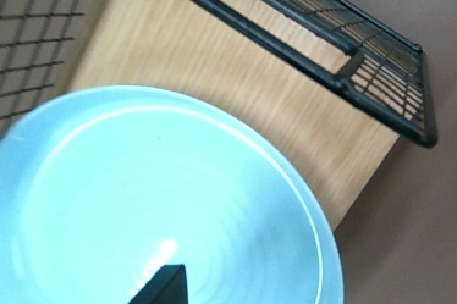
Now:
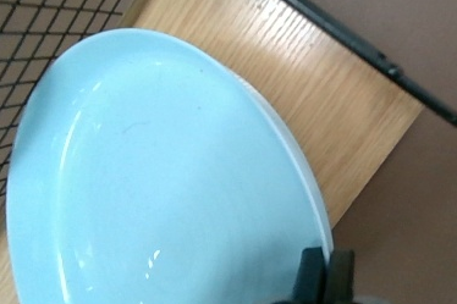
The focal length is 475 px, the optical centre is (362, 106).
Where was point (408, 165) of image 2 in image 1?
[433, 148]
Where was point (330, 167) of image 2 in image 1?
[321, 172]
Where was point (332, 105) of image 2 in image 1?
[318, 103]
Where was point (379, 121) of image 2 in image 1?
[371, 119]
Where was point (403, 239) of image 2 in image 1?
[432, 227]
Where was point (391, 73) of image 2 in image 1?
[336, 88]
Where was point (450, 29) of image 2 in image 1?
out of view
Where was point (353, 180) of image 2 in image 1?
[347, 185]
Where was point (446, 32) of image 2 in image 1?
out of view
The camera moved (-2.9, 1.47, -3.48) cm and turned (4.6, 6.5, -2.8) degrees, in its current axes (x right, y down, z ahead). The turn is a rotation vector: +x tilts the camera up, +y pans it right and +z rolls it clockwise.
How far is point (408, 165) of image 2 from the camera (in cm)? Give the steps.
Same point in image 1: (433, 148)
Lens distortion: small
Corrected for the turn = (433, 148) rotated by (-4.6, -6.5, 2.8) degrees = (376, 188)
Shift in x = 376 - 408 = -32 px
Pixels from centre = 376 - 362 = 14 px
Depth = (focal length × move right - pixels from centre × move ahead) / shift = (475 × (-2.9) - 14 × (-3.48)) / (-32) = (-1377.5 - (-48.72)) / (-32) = -1328.78 / (-32) = 41.5 cm
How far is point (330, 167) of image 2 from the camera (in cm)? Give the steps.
Same point in image 1: (321, 172)
Lens distortion: small
Corrected for the turn = (321, 172) rotated by (-4.6, -6.5, 2.8) degrees = (261, 209)
Shift in x = 261 - 330 = -69 px
Pixels from centre = 261 - 362 = -101 px
Depth = (focal length × move right - pixels from centre × move ahead) / shift = (475 × (-2.9) - (-101) × (-3.48)) / (-69) = (-1377.5 - 351.48) / (-69) = -1728.98 / (-69) = 25.1 cm
